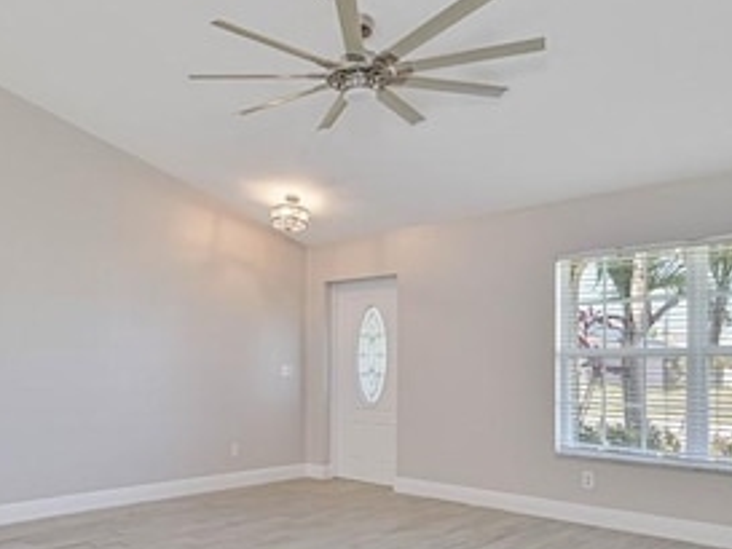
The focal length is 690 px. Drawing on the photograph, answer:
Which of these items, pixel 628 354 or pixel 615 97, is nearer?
pixel 615 97

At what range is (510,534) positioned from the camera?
5154 mm

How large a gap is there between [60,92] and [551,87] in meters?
3.51

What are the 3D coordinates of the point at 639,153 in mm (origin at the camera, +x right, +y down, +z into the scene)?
(1813, -761, 5226)

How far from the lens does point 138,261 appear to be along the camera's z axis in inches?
241

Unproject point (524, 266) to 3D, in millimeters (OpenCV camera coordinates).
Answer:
(1302, -10, 6243)

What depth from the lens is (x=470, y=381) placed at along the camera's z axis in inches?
253

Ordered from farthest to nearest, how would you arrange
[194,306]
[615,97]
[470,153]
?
[194,306], [470,153], [615,97]

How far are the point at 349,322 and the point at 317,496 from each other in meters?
2.10

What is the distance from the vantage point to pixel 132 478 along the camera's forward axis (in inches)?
228

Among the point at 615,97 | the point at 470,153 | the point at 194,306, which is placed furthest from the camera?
the point at 194,306

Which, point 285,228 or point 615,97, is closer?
point 615,97

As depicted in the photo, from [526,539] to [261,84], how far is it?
372 cm

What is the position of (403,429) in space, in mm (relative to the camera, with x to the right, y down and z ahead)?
(345, 1594, 6863)

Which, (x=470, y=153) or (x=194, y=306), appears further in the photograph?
(x=194, y=306)

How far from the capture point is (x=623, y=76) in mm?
4366

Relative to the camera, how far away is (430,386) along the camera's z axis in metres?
6.70

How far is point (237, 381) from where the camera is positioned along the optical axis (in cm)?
691

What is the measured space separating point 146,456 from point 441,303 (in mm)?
3125

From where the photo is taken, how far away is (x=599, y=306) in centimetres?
577

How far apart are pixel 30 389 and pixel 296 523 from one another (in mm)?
2414

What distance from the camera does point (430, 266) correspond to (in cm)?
686

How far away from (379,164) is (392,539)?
2945 millimetres
